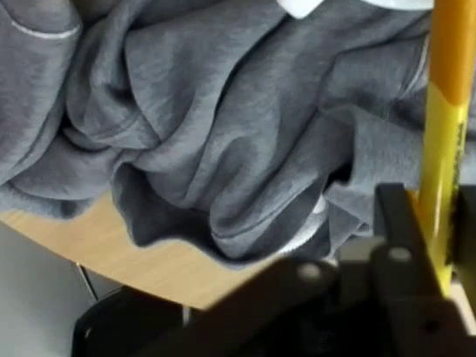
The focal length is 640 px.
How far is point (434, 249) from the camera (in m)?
0.16
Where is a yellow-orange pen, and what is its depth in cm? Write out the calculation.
Position in the image: (457, 8)
Edges: (428, 67), (473, 71)
Size in pixels = sqrt((473 - 428)^2 + (71 - 67)^2) = 45 px
True size ≈ 1.0 cm
Depth = focal length * true size / size in pixels = 640 * 1.0 / 45 = 14.2 cm
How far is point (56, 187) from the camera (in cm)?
43.1
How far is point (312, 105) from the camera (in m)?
0.36
